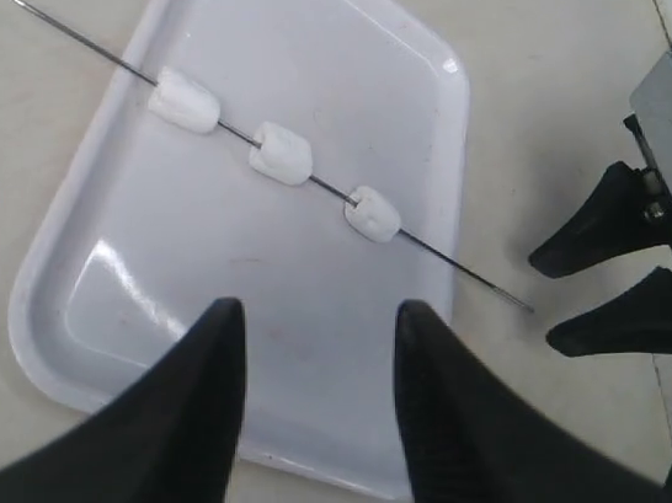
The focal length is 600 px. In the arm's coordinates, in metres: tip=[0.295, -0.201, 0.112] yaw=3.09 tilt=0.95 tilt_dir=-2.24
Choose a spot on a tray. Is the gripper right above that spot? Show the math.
Tray: pixel (293, 35)
Where the gripper would land: (100, 371)
Gap right in the picture ≈ 0.079 m
Gap up in the picture ≈ 0.170 m
Picture right, in the arm's axes = (cos(yaw), sin(yaw)) = (cos(3.09), sin(3.09)) = (-0.999, 0.052)
Picture up, in the arm's axes = (-sin(yaw), cos(yaw)) = (-0.052, -0.999)
Move = gap right * picture right + gap up * picture up = 0.079 * (-0.999, 0.052) + 0.170 * (-0.052, -0.999) = (-0.088, -0.166) m
Goal = tip + move = (0.295, -0.201) + (-0.088, -0.166) = (0.207, -0.367) m
Length of the move = sqrt((-0.088)^2 + (-0.166)^2) = 0.188 m
Lined up (within 0.02 m)? 0.188 >= 0.02, so no
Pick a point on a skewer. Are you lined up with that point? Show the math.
Skewer: pixel (83, 37)
Where the gripper would land: (100, 371)
Gap right in the picture ≈ -0.022 m
Gap up in the picture ≈ 0.126 m
Picture right, in the arm's axes = (cos(yaw), sin(yaw)) = (cos(3.09), sin(3.09)) = (-0.999, 0.052)
Picture up, in the arm's axes = (-sin(yaw), cos(yaw)) = (-0.052, -0.999)
Move = gap right * picture right + gap up * picture up = -0.022 * (-0.999, 0.052) + 0.126 * (-0.052, -0.999) = (0.015, -0.127) m
Goal = tip + move = (0.295, -0.201) + (0.015, -0.127) = (0.310, -0.328) m
Length of the move = sqrt(0.015^2 + (-0.127)^2) = 0.128 m
Lined up (within 0.02 m)? 0.128 >= 0.02, so no
